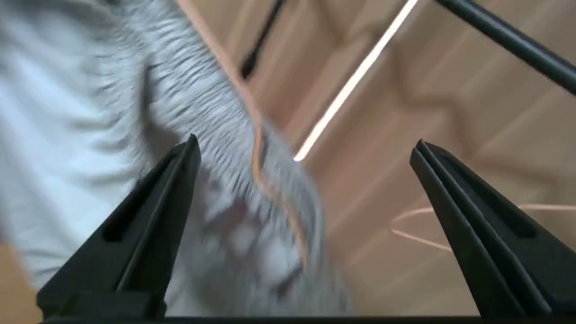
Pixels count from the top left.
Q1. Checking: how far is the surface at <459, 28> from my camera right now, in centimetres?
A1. 50.2 cm

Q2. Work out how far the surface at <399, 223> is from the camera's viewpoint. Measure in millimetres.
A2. 702 mm

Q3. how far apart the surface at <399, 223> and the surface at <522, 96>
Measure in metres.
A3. 0.359 m

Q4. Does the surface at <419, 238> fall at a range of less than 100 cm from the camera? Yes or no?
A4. yes

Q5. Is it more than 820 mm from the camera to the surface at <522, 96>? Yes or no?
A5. no

